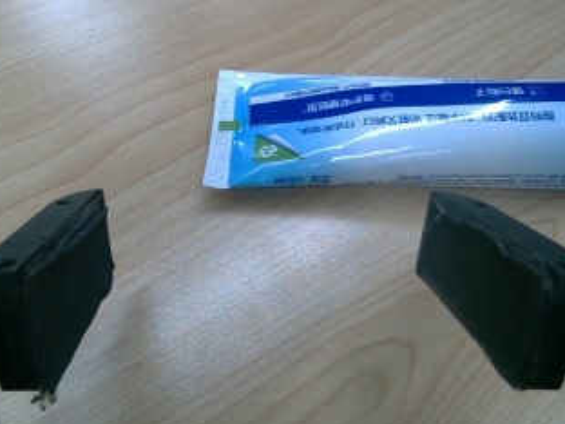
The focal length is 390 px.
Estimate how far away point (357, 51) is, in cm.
18.5
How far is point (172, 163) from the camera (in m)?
0.148
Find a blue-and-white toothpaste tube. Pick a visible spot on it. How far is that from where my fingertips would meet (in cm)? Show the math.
Where the fingertips would meet: pixel (275, 224), depth ≈ 11.2 cm
Blue-and-white toothpaste tube: pixel (312, 131), depth ≈ 13.6 cm
Forward = object depth − fingertip depth = 13.6 − 11.2 = 2.4 cm
Right of the fingertips ≈ 1.5 cm
Down from the fingertips ≈ -3.2 cm
Distance = √(forward² + right² + down²) = √(2.4² + 1.5² + (-3.2)²) = 4.3 cm
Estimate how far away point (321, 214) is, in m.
0.141
